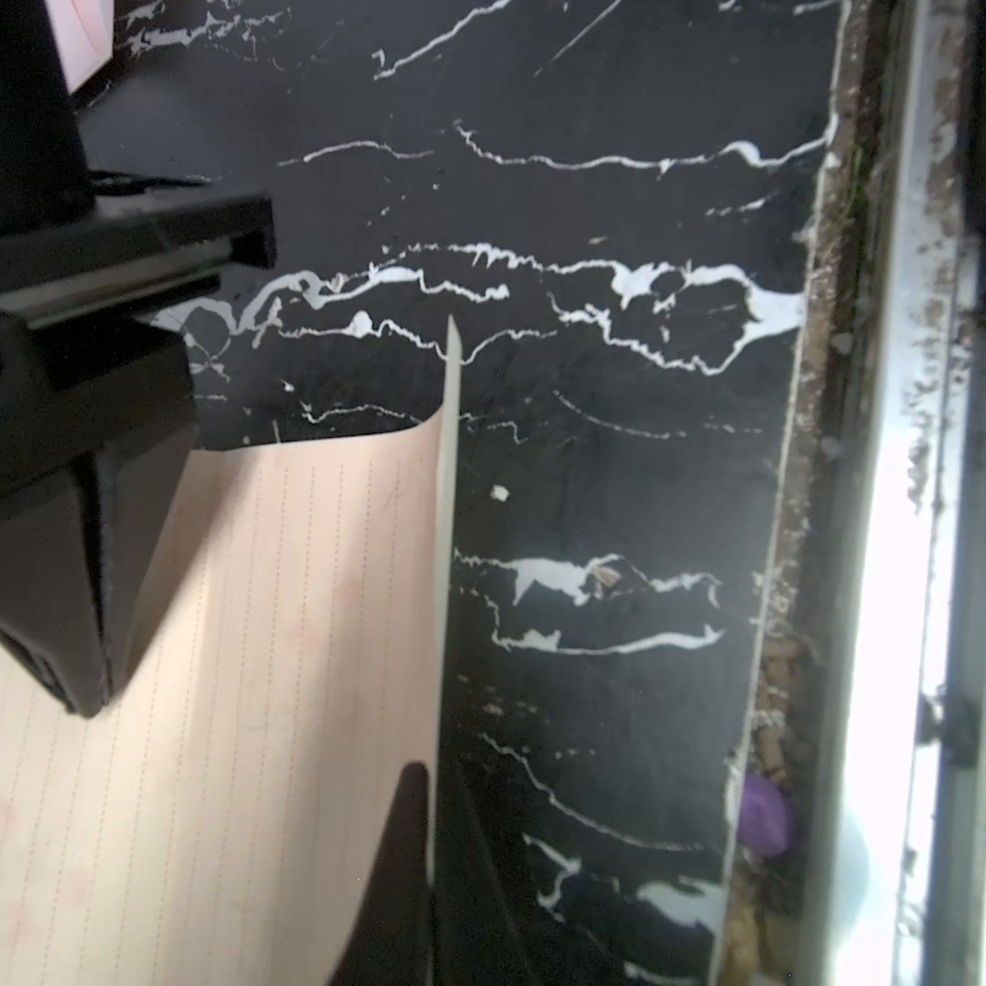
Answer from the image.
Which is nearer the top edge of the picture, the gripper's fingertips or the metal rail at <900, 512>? the metal rail at <900, 512>
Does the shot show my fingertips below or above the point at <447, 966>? above
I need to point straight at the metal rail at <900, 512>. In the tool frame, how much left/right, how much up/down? right 3.3in, up 1.5in
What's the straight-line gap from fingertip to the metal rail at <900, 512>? 3.7in
